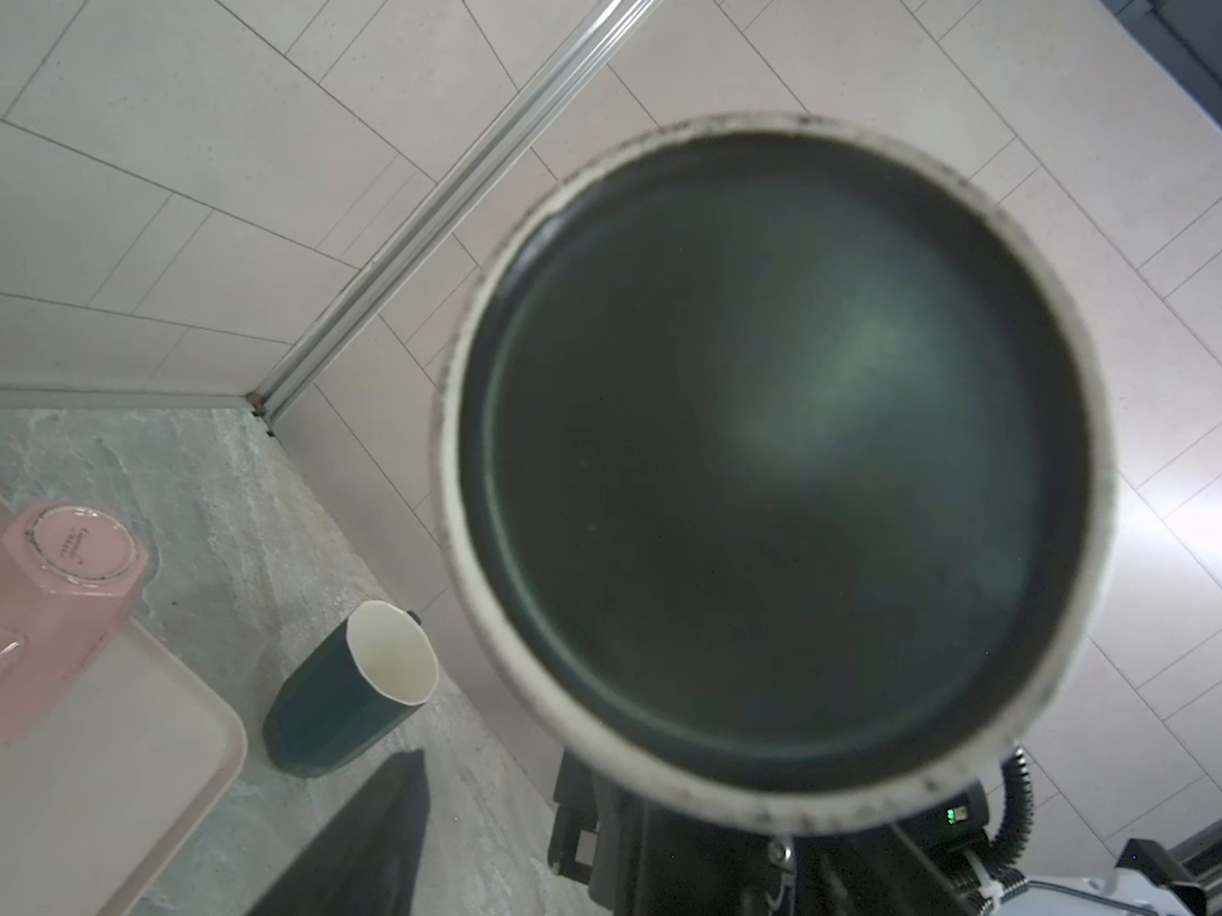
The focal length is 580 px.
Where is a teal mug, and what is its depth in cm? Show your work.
Location: (365, 677)
Opposite edges: (311, 654), (386, 733)
Apparent size = √((386 − 311)² + (733 − 654)²) = 109 px
True size ≈ 7.6 cm
Depth = focal length × true size ÷ apparent size = 580 × 7.6 ÷ 109 = 40.4 cm
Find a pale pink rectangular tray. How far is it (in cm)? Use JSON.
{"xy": [35, 833], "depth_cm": 30.0}
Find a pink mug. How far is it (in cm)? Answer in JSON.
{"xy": [5, 626], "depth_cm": 27.9}
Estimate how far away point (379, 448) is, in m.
0.721
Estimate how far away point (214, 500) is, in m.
0.545
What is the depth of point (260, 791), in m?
0.404
